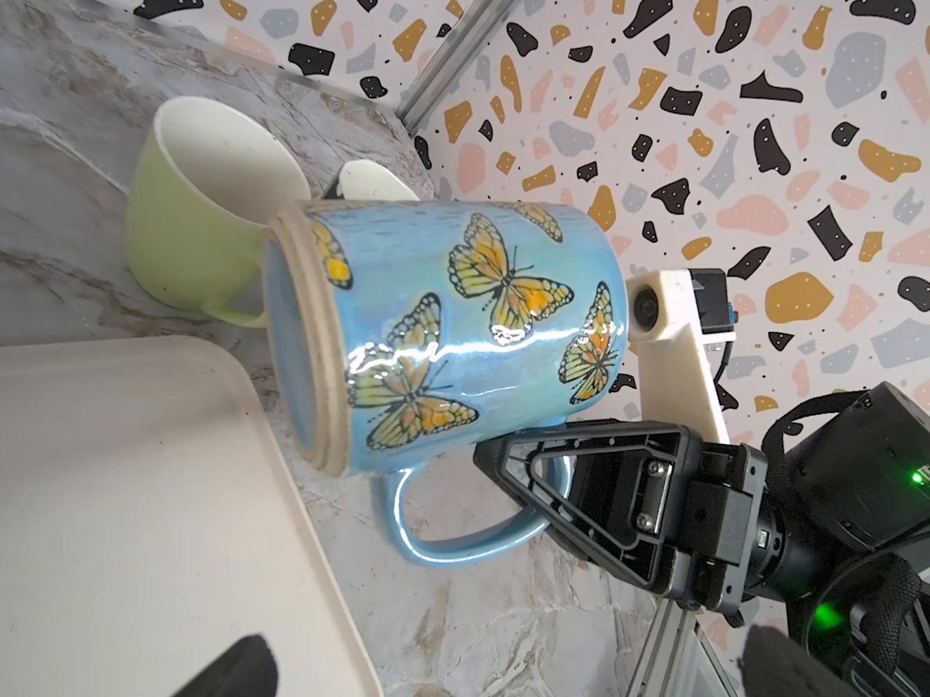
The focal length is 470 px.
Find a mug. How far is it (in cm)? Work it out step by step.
Position in the image: (219, 174)
Opposite edges: (178, 308), (246, 116)
Apparent span = √((246 − 178)² + (308 − 116)²) = 204 px
Real span ≈ 11.9 cm
Distance from the camera = focal length × real span ÷ apparent span = 470 × 11.9 ÷ 204 = 27.4 cm
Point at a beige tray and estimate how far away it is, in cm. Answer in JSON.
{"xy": [78, 524], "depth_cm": 23.0}
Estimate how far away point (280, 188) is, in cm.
30.4
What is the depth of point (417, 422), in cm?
13.8
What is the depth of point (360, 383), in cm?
12.5
